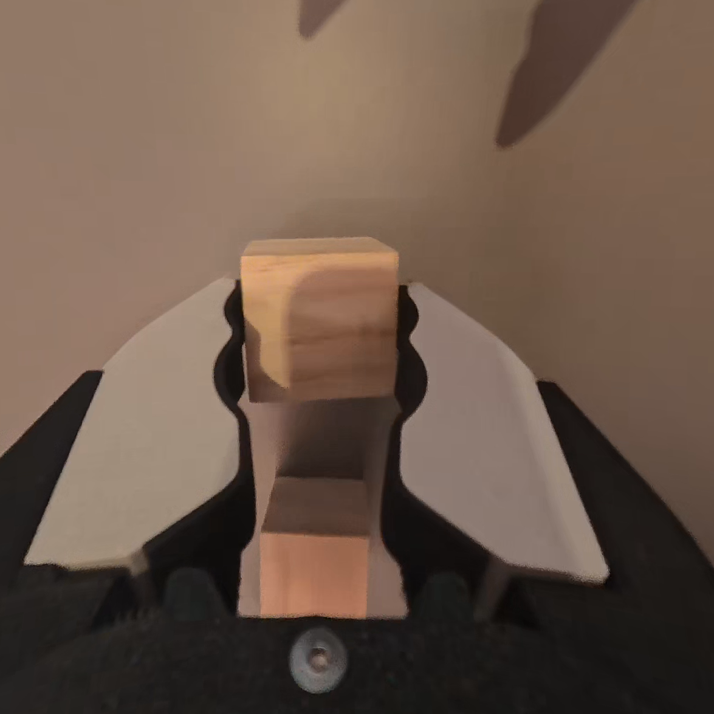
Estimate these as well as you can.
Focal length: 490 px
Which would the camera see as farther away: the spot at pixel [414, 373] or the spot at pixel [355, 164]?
The spot at pixel [355, 164], I'd say.
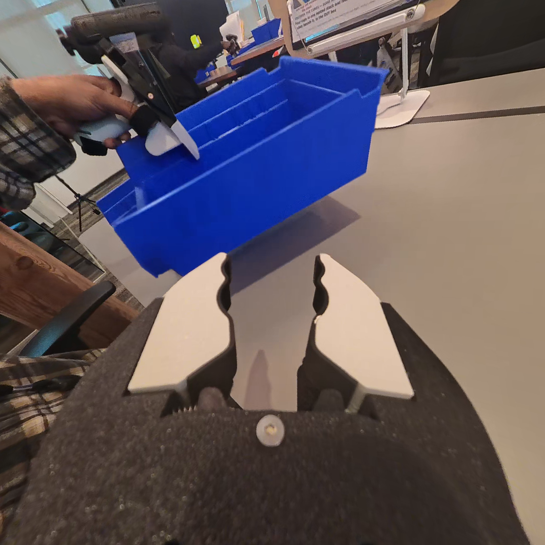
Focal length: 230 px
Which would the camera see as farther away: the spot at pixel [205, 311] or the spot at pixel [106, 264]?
The spot at pixel [106, 264], I'd say.
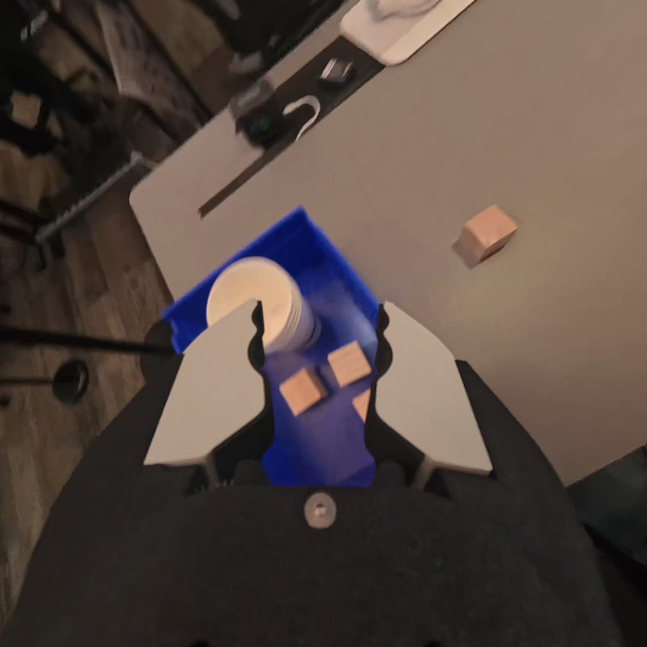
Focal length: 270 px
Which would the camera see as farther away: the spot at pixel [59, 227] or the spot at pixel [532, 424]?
The spot at pixel [59, 227], I'd say.
